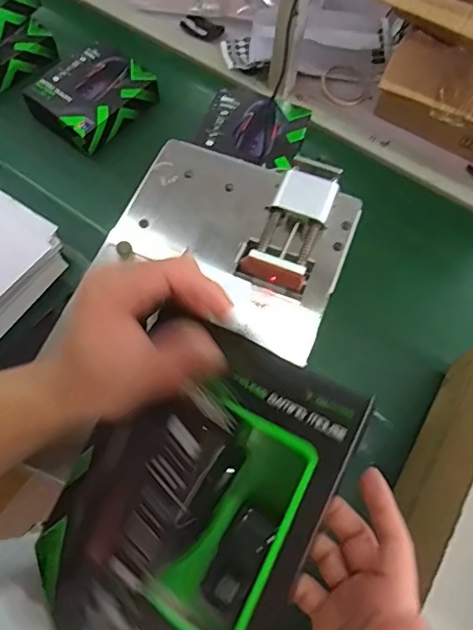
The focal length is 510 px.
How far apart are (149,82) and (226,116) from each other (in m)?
0.20

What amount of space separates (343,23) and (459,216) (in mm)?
427

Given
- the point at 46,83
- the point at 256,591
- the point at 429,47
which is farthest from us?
the point at 46,83

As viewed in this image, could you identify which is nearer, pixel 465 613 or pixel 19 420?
pixel 19 420

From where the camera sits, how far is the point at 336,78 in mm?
940

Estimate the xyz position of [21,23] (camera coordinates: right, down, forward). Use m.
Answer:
(-0.410, -0.558, 0.911)

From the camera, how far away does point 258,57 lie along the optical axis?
89.1 cm

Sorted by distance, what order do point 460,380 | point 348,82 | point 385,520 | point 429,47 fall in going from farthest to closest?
point 348,82 → point 429,47 → point 460,380 → point 385,520

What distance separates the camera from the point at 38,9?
93.2 centimetres

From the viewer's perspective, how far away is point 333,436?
30.8cm

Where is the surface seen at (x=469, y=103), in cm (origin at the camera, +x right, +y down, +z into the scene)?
(33.1, -30.2, 71.4)

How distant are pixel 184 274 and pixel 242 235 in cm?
22.3

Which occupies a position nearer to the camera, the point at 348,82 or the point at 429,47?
the point at 429,47

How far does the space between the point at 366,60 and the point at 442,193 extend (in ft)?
1.04

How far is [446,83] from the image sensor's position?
28.35 inches

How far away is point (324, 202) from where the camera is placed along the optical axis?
0.47 metres

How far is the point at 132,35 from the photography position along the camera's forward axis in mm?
995

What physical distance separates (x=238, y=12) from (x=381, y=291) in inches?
25.41

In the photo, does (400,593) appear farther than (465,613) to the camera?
No

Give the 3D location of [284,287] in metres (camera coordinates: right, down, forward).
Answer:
(0.043, -0.026, 0.456)

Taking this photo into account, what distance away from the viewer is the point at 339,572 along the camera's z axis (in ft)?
1.16

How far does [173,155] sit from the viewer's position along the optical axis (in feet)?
1.70

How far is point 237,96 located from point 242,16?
1.085 feet
